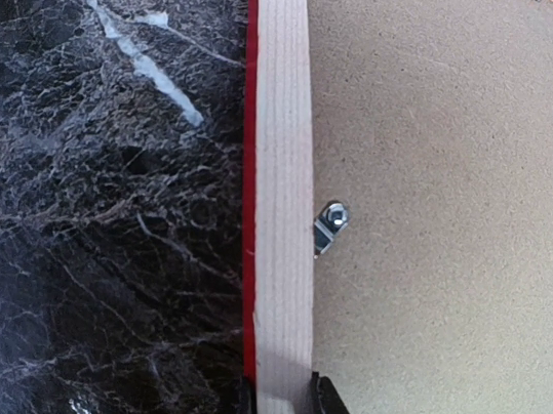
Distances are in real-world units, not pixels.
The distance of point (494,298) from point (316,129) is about 9.8 cm.
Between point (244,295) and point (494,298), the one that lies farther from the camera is point (494,298).
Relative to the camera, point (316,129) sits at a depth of 10.9 cm.
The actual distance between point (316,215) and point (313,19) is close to 7.0 cm.
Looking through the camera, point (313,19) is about 11.3 cm away.
